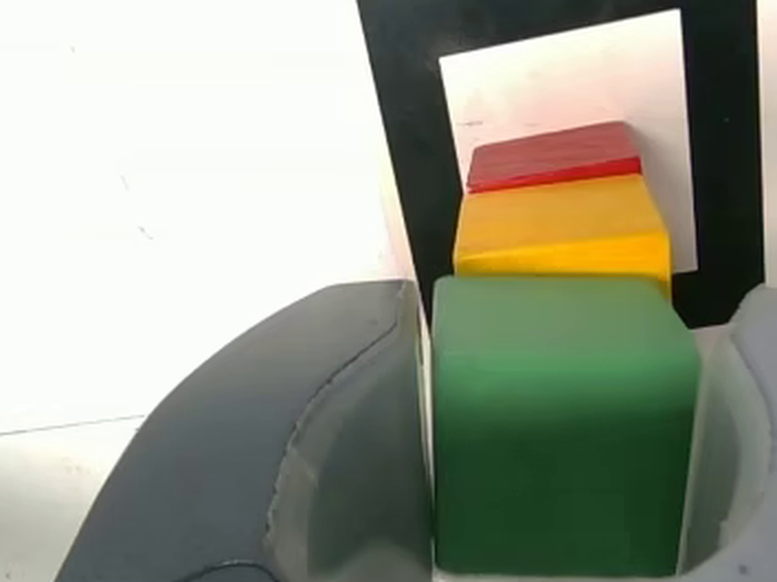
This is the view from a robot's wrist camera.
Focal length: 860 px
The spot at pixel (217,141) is 0.0 cm above the table.
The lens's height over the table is 23.6 cm.
